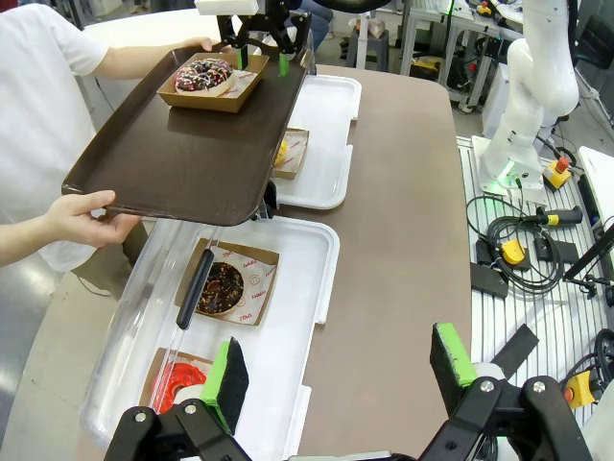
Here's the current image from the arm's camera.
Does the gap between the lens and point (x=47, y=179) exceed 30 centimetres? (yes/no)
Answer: yes
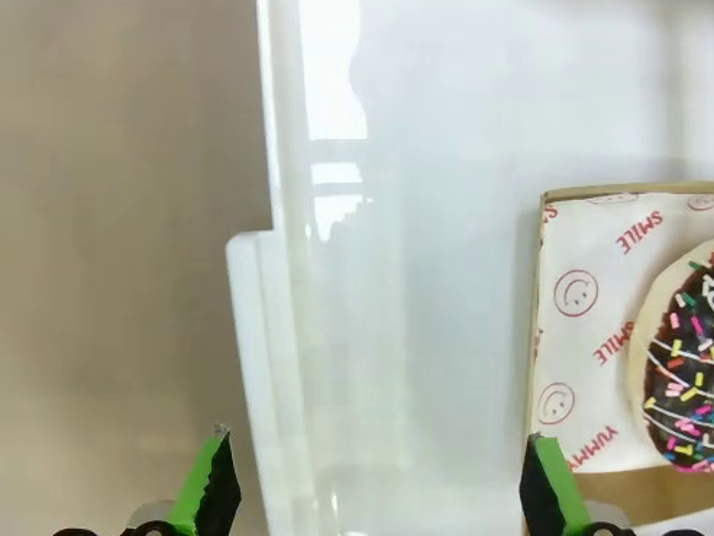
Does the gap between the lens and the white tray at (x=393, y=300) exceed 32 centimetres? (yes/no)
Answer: no
